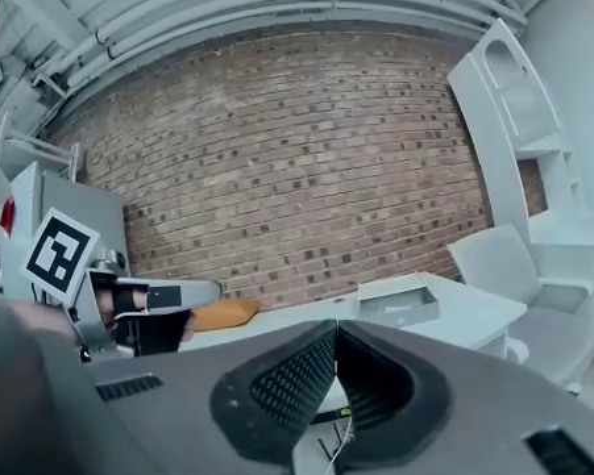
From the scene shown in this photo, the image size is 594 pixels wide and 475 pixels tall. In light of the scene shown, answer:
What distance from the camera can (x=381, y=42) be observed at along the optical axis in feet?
3.085

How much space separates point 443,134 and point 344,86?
2.235 feet

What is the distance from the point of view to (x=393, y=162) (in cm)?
94.8

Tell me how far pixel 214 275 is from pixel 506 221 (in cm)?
163.4

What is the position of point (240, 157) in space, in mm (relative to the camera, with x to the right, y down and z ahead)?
(-305, -415, 1001)

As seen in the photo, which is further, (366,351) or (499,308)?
(499,308)

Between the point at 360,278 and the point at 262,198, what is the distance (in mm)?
638

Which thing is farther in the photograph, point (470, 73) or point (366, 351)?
point (470, 73)

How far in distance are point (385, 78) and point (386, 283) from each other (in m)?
1.220

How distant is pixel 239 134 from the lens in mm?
1001

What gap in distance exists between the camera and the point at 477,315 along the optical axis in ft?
1.307

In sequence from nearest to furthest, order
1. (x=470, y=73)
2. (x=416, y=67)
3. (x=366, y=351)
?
(x=366, y=351) < (x=470, y=73) < (x=416, y=67)

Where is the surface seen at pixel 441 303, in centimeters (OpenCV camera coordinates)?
(47.2, 23.0, 53.9)

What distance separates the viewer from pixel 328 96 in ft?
3.176

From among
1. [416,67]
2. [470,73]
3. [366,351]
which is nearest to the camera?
[366,351]

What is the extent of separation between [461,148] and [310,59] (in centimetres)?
111.7

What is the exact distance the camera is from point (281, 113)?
0.985 m

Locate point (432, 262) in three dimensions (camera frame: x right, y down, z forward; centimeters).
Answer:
(74.3, 14.9, 93.8)

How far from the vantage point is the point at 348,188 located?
3.167ft

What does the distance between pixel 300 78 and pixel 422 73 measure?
0.838 m

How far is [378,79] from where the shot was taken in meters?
0.947

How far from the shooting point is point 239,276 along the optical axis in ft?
3.300
